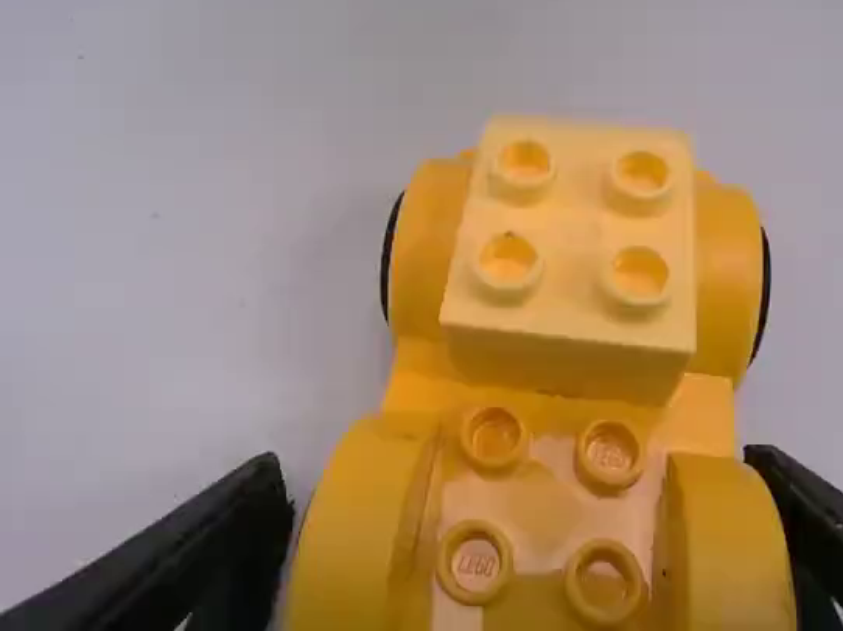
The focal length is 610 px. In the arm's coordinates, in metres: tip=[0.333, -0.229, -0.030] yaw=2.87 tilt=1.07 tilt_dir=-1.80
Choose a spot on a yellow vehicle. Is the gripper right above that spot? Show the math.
Yellow vehicle: at (566, 353)
Where the gripper would land: (514, 484)
Gap right in the picture ≈ 0.009 m
Gap up in the picture ≈ 0.009 m
Picture right, in the arm's axes = (cos(yaw), sin(yaw)) = (cos(2.87), sin(2.87)) = (-0.963, 0.268)
Picture up, in the arm's axes = (-sin(yaw), cos(yaw)) = (-0.268, -0.963)
Move = gap right × picture right + gap up × picture up = 0.009 × (-0.963, 0.268) + 0.009 × (-0.268, -0.963) = (-0.011, -0.006) m
New position = tip + move = (0.333, -0.229) + (-0.011, -0.006) = (0.322, -0.235) m
Distance to move = √((-0.011)² + (-0.006)²) = 0.013 m
Lined up (within 0.02 m)? 0.013 < 0.02, so yes
